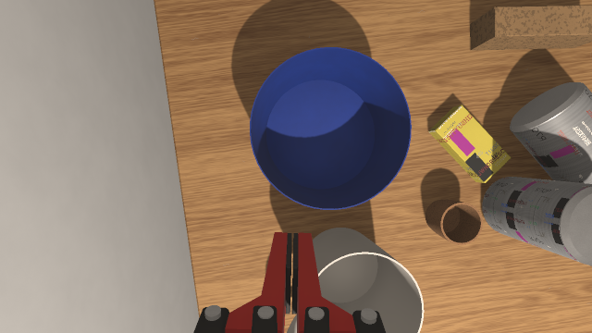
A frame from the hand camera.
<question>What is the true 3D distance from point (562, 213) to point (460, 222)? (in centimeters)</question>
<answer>12</answer>
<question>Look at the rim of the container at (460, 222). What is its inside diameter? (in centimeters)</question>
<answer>4</answer>
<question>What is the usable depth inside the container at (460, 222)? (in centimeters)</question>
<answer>4</answer>
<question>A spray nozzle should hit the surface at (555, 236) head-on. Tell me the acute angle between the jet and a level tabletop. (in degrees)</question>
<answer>0</answer>
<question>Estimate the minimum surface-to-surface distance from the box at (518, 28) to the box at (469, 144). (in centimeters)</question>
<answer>7</answer>
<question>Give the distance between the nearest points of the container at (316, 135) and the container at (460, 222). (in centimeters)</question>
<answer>8</answer>
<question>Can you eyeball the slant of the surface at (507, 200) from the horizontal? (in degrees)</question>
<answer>90</answer>
